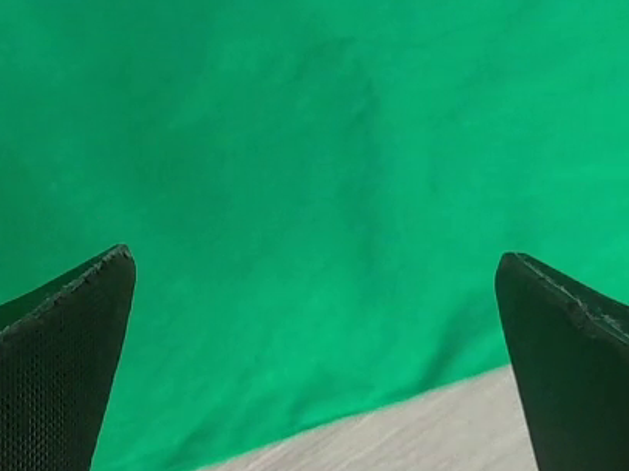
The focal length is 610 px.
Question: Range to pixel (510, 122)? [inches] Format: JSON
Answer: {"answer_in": 8.9}

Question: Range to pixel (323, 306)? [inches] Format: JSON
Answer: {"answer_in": 9.6}

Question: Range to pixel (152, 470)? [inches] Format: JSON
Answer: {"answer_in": 10.2}

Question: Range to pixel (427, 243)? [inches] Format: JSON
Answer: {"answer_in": 9.4}

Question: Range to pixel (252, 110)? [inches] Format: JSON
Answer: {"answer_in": 8.5}

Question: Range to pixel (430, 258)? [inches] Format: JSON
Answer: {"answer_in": 9.5}

